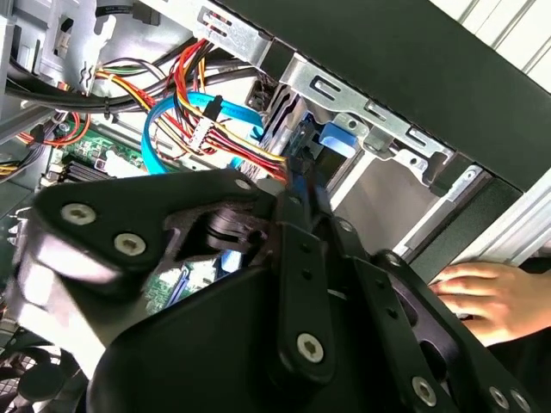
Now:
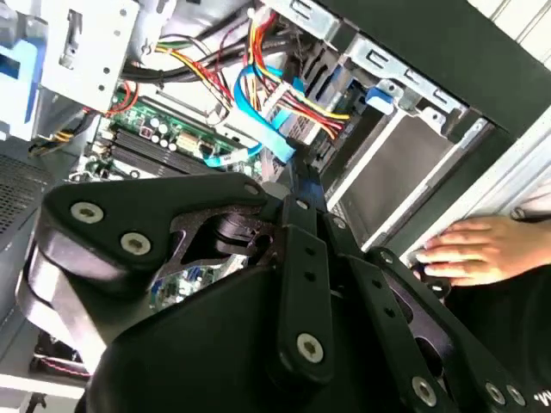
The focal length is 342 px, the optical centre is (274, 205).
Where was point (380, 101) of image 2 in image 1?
[338, 141]
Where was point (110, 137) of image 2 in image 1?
[59, 170]
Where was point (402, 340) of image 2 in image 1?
on the gripper
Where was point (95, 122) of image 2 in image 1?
[47, 153]
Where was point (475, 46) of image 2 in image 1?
[458, 73]
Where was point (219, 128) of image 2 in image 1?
[185, 161]
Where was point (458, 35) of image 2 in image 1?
[433, 58]
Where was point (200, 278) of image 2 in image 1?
hidden
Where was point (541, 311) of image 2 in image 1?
out of view
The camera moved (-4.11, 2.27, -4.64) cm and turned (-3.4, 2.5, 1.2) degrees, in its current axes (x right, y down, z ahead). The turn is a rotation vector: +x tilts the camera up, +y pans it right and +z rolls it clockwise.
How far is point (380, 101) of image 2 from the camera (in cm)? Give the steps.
Match in image 1: (338, 141)
Lens distortion: small
Corrected for the turn = (338, 141) rotated by (3.4, -2.5, -1.2) degrees = (322, 119)
Shift in x = 322 - 380 = -58 px
Pixels from centre = 322 - 274 = 48 px
Depth = (focal length * move right - pixels from centre * move ahead) / shift = (342 * (-4.11) - 48 * (-4.64)) / (-58) = (-1405.62 - (-222.72)) / (-58) = -1182.9 / (-58) = 20.4 cm
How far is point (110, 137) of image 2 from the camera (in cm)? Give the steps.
Match in image 1: (59, 170)
Lens distortion: small
Corrected for the turn = (59, 170) rotated by (3.4, -2.5, -1.2) degrees = (35, 153)
Shift in x = 35 - 110 = -75 px
Pixels from centre = 35 - 274 = -239 px
Depth = (focal length * move right - pixels from centre * move ahead) / shift = (342 * (-4.11) - (-239) * (-4.64)) / (-75) = (-1405.62 - 1108.96) / (-75) = -2514.58 / (-75) = 33.5 cm
